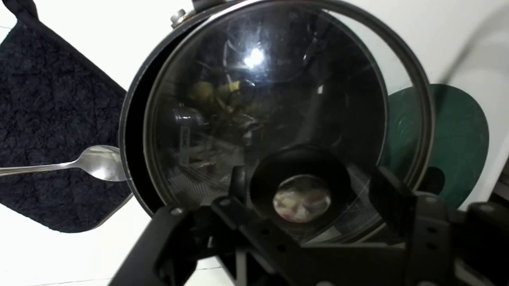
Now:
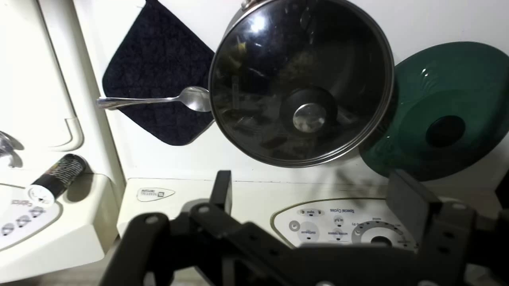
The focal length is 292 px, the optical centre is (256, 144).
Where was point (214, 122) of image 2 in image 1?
[133, 196]
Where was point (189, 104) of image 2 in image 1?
[94, 171]
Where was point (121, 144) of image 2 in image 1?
out of view
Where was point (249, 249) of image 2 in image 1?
on the gripper
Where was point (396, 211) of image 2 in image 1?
on the gripper
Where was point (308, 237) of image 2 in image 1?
out of view
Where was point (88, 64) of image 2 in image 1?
out of view
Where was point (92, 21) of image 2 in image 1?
out of view
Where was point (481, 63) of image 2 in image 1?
[452, 108]
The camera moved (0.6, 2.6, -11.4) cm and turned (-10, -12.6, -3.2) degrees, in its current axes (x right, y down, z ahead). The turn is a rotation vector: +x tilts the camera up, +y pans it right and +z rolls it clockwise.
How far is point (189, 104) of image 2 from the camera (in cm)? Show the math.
In image 1: (94, 171)
Lens distortion: small
With the camera's turn undone = (94, 171) rotated by (10, 12.6, 3.2) degrees = (170, 113)
Shift in x = 170 − 189 = -19 px
Pixels from centre = 170 − 256 = -86 px
Depth = (focal length × move right − pixels from centre × move ahead) ÷ shift = (292 × 0.6 − (-86) × (-11.4)) ÷ (-19) = (175.2 − 980.4) ÷ (-19) = -805.2 ÷ (-19) = 42.4 cm
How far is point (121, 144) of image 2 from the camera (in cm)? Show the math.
In image 1: out of view, so can't triangulate
Depth ≈ 48.3 cm
